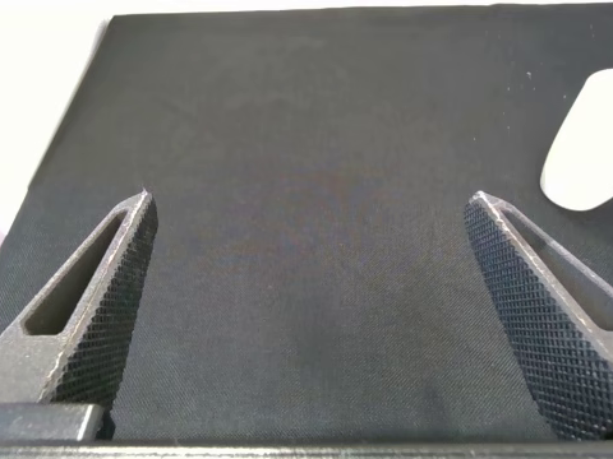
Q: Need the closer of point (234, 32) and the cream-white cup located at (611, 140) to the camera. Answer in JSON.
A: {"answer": "cream-white cup located at (611, 140)"}
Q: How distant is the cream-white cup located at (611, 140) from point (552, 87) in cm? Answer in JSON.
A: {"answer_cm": 23.0}
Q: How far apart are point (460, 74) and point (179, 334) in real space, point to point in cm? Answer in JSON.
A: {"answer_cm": 46.8}
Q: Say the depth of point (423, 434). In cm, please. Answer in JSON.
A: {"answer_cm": 27.7}
